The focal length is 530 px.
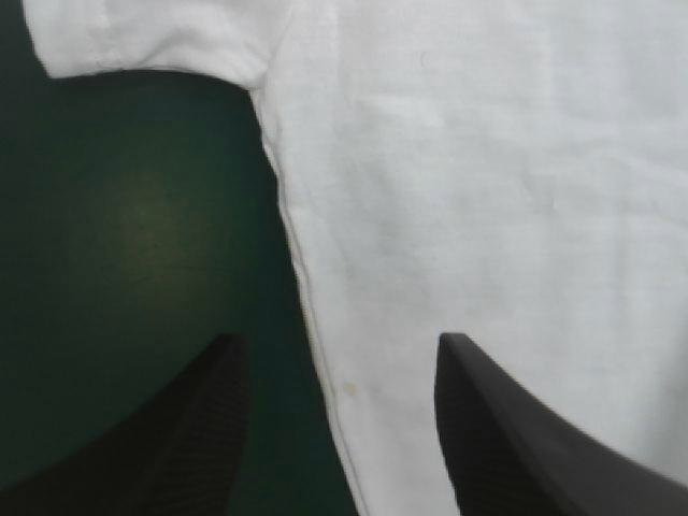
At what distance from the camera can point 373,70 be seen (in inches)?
6.10

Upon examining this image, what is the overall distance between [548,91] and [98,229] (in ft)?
0.472

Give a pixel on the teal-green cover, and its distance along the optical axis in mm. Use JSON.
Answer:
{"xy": [130, 215], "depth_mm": 170}

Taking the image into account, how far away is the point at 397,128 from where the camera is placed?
158 millimetres

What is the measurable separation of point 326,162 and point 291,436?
96 mm

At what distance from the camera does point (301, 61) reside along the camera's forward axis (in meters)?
0.155

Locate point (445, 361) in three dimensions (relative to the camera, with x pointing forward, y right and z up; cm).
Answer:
(10.8, 2.2, -2.7)

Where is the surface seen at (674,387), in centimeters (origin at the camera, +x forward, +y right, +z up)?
(17.4, 10.8, -5.1)

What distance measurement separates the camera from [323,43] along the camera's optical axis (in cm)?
15.4

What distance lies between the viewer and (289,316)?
0.574 ft

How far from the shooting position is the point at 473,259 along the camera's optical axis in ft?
0.547

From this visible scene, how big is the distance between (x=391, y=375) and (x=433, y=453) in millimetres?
33

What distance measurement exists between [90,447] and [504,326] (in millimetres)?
131

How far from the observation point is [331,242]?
16.8cm

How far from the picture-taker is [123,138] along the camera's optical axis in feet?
0.537
